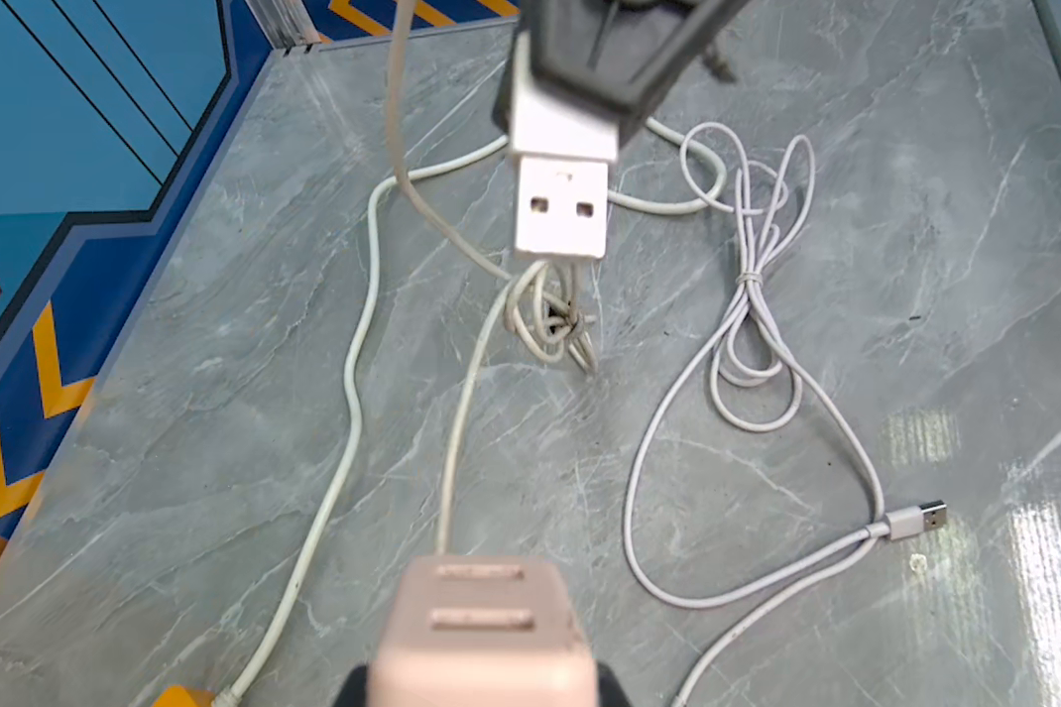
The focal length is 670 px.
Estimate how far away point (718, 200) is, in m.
0.487
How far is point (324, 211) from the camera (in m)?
0.597
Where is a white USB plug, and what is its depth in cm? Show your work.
Position in the image: (560, 137)
Opposite edges: (509, 144), (617, 149)
Size in pixels = sqrt((617 - 509)**2 + (149 - 144)**2) = 108 px
Real size ~ 1.4 cm
Distance = focal length * real size / size in pixels = 670 * 1.4 / 108 = 8.7 cm
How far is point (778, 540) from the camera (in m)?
0.353
